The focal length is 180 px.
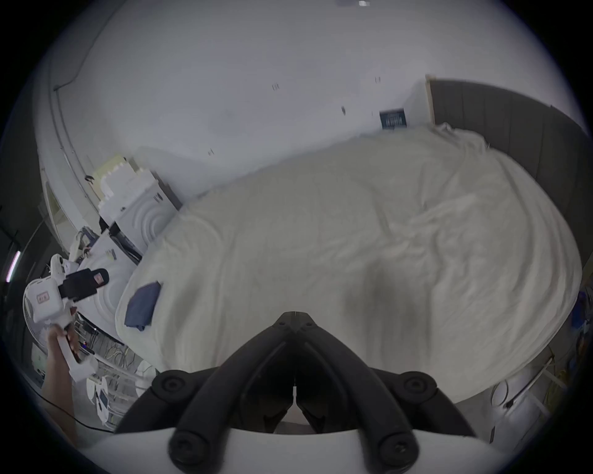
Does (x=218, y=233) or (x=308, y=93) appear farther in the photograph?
(x=308, y=93)

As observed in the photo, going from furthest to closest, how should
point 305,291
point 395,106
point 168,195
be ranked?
point 168,195
point 395,106
point 305,291

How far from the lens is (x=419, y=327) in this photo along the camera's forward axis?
20.9cm

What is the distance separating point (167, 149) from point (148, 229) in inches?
26.94

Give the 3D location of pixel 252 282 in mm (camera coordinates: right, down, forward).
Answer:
(-106, 110, 407)

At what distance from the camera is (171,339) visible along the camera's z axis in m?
0.354

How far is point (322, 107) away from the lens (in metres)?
0.876

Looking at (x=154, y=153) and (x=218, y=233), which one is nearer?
(x=218, y=233)

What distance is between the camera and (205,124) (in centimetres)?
97.5

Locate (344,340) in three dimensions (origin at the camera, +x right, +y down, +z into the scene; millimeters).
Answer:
(78, 169, 249)

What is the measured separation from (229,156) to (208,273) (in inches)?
39.17

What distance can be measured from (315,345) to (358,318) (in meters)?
0.236

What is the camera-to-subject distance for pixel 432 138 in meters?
0.563

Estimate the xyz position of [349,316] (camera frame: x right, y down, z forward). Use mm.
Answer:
(92, 137, 275)

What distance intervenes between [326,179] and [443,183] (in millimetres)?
405

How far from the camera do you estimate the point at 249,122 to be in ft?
3.193

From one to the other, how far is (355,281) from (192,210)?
111.3cm

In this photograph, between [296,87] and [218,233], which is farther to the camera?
[296,87]

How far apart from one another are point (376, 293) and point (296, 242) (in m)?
0.237

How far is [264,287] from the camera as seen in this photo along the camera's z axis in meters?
0.385

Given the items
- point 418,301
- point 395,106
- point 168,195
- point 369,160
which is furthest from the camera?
point 168,195

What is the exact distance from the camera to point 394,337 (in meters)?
0.220

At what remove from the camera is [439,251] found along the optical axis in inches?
10.84
